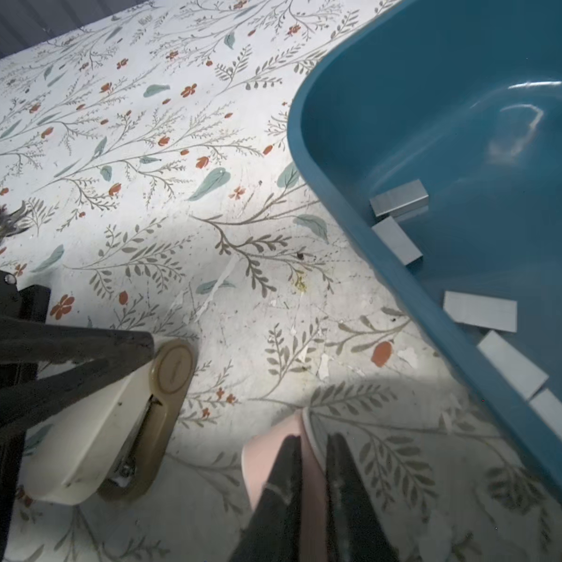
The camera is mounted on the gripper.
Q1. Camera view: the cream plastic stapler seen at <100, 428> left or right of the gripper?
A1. Looks like left.

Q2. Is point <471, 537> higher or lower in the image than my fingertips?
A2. In the image, point <471, 537> appears lower than the fingertips.

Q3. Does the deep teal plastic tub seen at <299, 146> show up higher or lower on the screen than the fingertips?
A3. The deep teal plastic tub seen at <299, 146> is higher in the frame.

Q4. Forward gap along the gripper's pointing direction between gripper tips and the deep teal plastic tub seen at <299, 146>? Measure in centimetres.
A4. Something like 5.4 cm.

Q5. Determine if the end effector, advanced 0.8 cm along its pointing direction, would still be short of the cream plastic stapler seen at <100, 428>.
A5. yes

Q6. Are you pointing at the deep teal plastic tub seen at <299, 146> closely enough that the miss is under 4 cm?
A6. no

